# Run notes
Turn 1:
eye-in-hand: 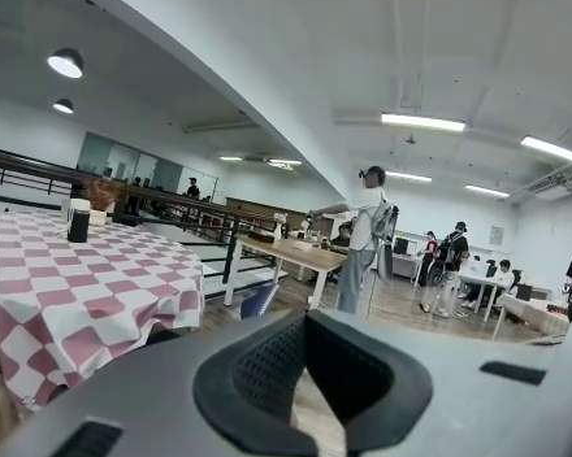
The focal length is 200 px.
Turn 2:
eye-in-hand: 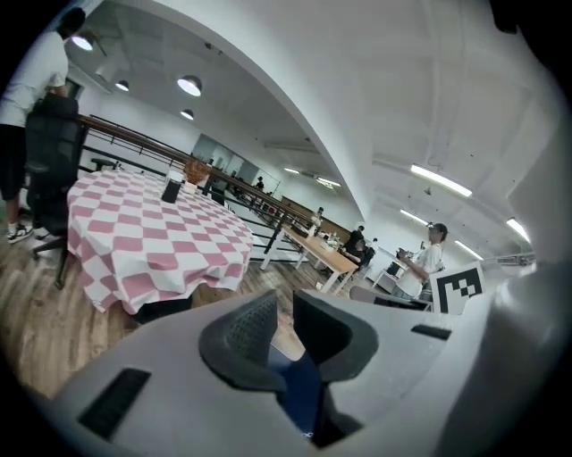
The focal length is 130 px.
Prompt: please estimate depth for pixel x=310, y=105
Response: About 4.7 feet.

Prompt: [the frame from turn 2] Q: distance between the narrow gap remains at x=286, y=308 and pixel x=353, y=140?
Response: About 10.8 feet.

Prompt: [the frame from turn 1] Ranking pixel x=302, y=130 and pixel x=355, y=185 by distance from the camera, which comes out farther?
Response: Pixel x=355, y=185.

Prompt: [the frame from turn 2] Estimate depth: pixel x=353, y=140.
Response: About 7.9 feet.

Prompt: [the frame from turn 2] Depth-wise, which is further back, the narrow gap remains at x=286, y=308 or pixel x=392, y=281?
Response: Pixel x=392, y=281.

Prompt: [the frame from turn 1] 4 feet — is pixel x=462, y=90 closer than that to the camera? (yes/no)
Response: No.

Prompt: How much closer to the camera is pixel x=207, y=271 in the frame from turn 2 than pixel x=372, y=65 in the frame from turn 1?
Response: 6.2 feet.

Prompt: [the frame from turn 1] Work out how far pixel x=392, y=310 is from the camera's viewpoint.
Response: About 8.8 feet.

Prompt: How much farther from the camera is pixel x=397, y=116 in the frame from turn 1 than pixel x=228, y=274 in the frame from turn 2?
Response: 5.8 feet.

